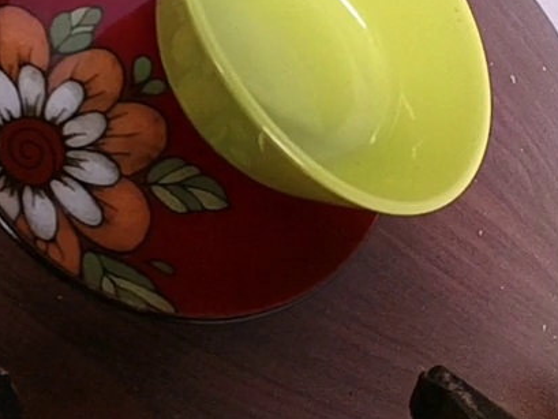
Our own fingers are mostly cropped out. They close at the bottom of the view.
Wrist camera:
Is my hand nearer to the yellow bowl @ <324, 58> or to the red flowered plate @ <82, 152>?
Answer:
The red flowered plate sits closer.
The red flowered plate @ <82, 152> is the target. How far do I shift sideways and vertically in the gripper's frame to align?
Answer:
Go 0.036 m to the left and 0.040 m up.
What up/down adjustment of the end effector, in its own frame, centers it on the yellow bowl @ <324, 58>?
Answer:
For the arm to point straight at the yellow bowl @ <324, 58>, its up/down shift in the gripper frame is 0.057 m up.
